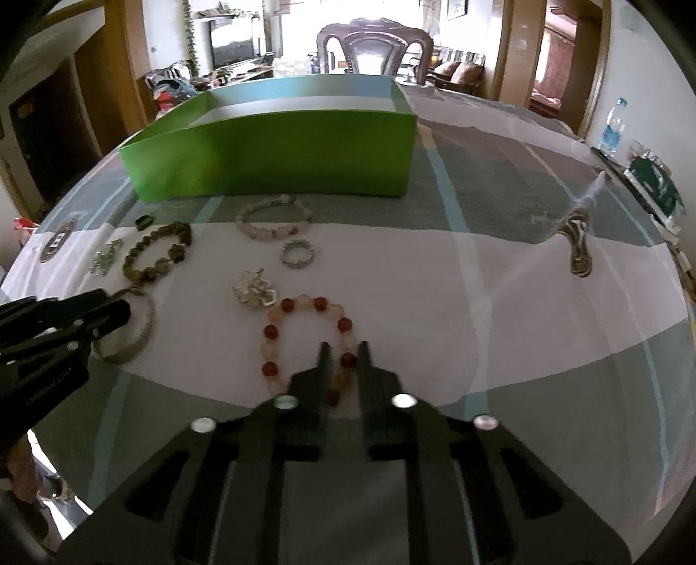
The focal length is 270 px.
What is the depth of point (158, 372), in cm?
12.0
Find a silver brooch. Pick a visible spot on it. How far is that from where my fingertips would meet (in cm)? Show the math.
Where the fingertips would meet: at (346, 356), depth ≈ 12.9 cm
Silver brooch: at (255, 291), depth ≈ 15.4 cm
Forward = object depth - fingertip depth = 15.4 - 12.9 = 2.5 cm
Right of the fingertips ≈ -5.4 cm
Down from the fingertips ≈ -3.1 cm
Total distance = √(forward² + right² + down²) = √(2.5² + (-5.4)² + (-3.1)²) = 6.7 cm
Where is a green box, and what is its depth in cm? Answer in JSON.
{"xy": [327, 134], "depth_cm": 17.1}
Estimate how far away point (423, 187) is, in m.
0.226
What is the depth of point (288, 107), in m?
0.308
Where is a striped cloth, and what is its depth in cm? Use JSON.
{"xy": [457, 285], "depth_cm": 15.9}
